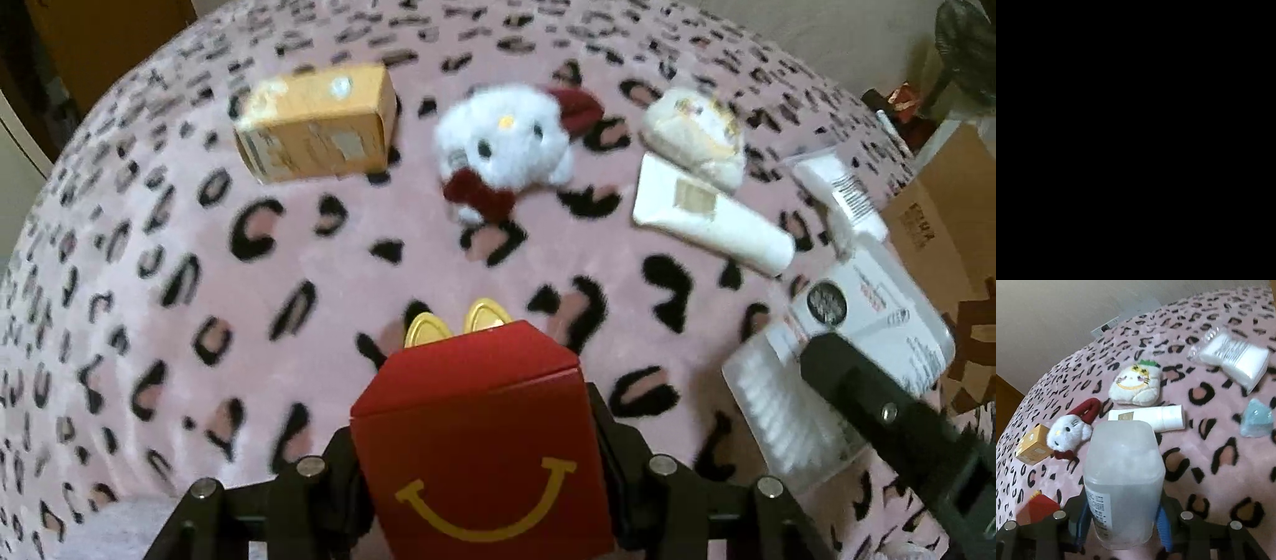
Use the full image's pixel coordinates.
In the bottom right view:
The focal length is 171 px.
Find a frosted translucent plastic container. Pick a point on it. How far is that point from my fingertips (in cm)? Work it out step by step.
Where the fingertips would meet: pixel (1123, 485), depth: about 12.9 cm
Frosted translucent plastic container: pixel (1124, 481), depth: about 7.6 cm
Ahead = object depth - fingertip depth = 7.6 - 12.9 = -5.3 cm
Right of the fingertips: about 0.0 cm
Down from the fingertips: about -1.7 cm
Distance = sqrt(ahead^2 + right^2 + down^2) = sqrt((-5.3)^2 + 0.0^2 + (-1.7)^2) = 5.6 cm
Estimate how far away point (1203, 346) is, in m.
0.203
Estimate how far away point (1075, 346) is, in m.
1.207
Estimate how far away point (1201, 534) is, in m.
0.061
